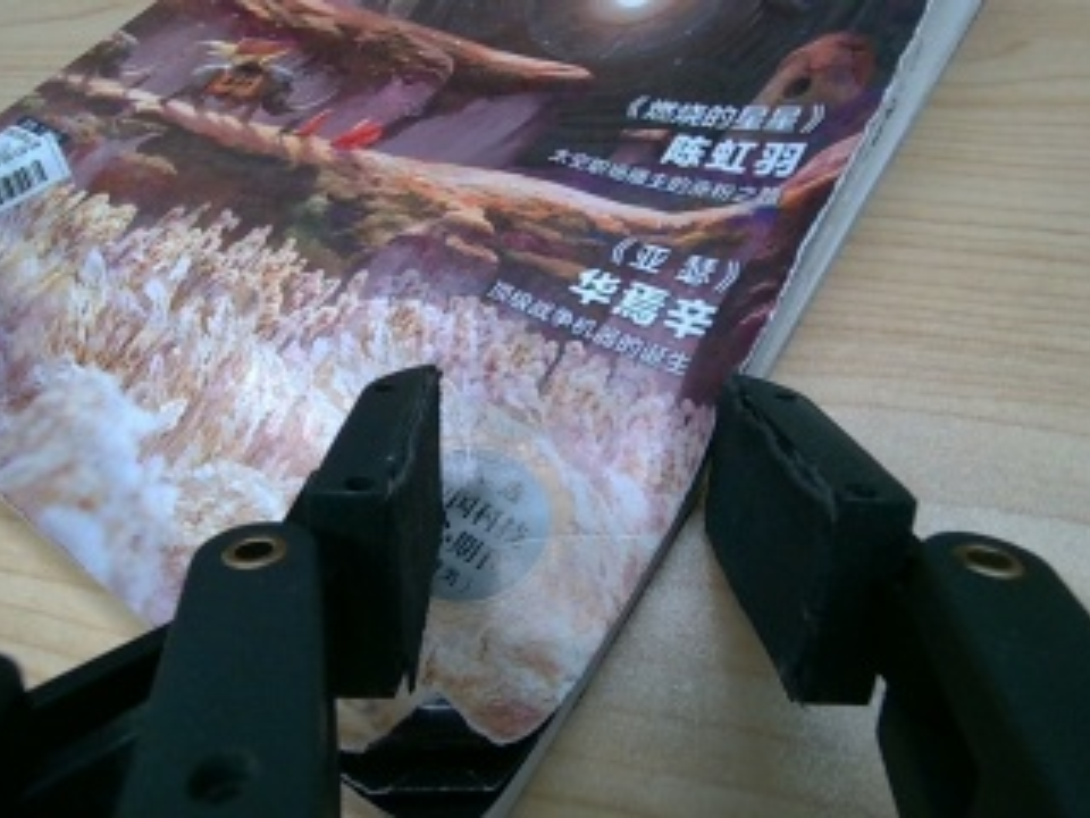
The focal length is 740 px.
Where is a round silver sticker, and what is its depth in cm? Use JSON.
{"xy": [485, 519], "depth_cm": 9.6}
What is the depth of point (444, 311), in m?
0.116
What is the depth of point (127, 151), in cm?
16.0
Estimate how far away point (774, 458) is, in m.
0.079
